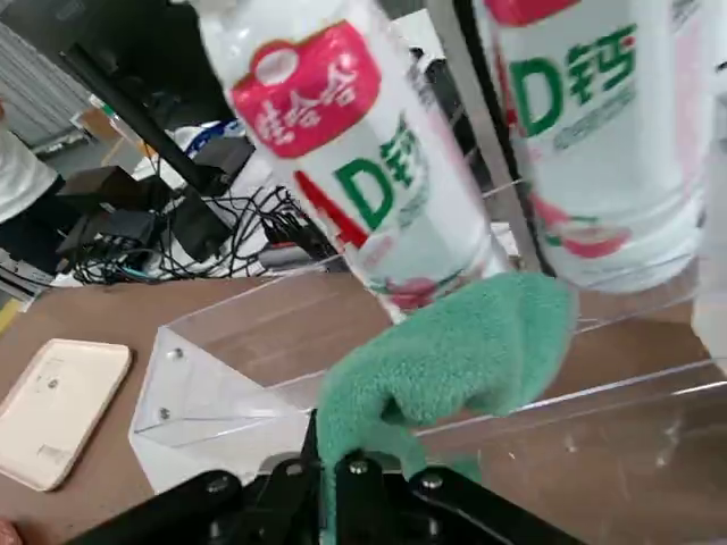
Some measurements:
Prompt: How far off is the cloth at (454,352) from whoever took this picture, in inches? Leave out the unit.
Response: 5.3

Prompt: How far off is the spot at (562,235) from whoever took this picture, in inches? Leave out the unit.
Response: 7.1

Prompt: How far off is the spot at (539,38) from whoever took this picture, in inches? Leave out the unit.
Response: 4.6

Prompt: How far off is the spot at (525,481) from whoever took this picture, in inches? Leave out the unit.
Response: 13.5

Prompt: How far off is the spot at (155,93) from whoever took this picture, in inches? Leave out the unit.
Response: 33.0

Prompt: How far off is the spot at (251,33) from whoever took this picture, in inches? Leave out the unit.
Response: 4.4

